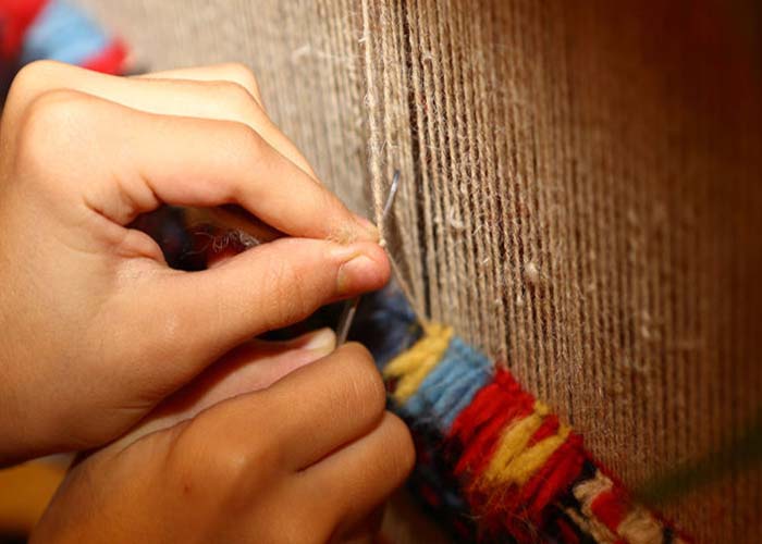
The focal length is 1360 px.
<question>Say the depth of the metal hook tool located at <356, 300>.</question>
<answer>30.5 cm</answer>
